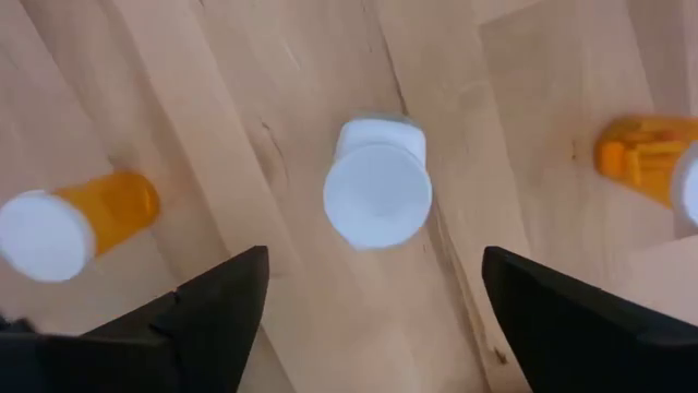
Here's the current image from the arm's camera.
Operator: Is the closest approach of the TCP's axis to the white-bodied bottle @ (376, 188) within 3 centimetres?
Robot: Yes.
